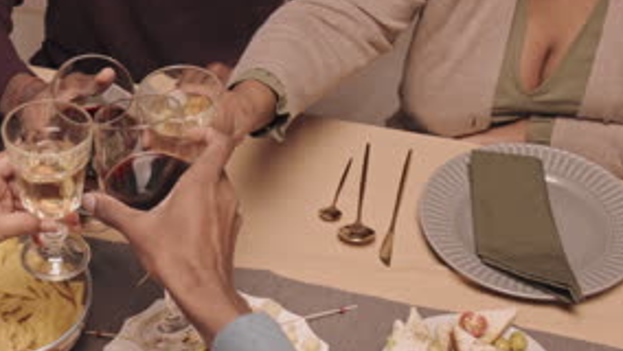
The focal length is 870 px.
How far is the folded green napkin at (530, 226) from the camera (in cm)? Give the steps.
Opposite edges: (473, 151), (581, 300)
Real size parallel to the image plane ≈ 28.6 cm
Size in pixels = √((581 − 473)² + (300 − 151)²) = 184 px
Distance = focal length × real size ÷ size in pixels = 870 × 28.6 ÷ 184 = 135.2 cm
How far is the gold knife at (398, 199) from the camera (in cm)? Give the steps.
Opposite edges: (408, 149), (384, 266)
Real size parallel to the image plane ≈ 18.2 cm
Size in pixels = √((408 − 384)² + (266 − 149)²) = 119 px
Distance = focal length × real size ÷ size in pixels = 870 × 18.2 ÷ 119 = 133.1 cm
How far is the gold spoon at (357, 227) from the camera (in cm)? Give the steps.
Opposite edges: (366, 143), (366, 246)
Real size parallel to the image plane ≈ 16.0 cm
Size in pixels = 246 − 143 = 103 px
Distance = focal length × real size ÷ size in pixels = 870 × 16.0 ÷ 103 = 135.1 cm
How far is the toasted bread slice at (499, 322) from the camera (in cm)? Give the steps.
Opposite edges: (481, 313), (517, 313)
Real size parallel to the image plane ≈ 4.9 cm
Size in pixels = 517 − 481 = 36 px
Distance = focal length × real size ÷ size in pixels = 870 × 4.9 ÷ 36 = 118.4 cm
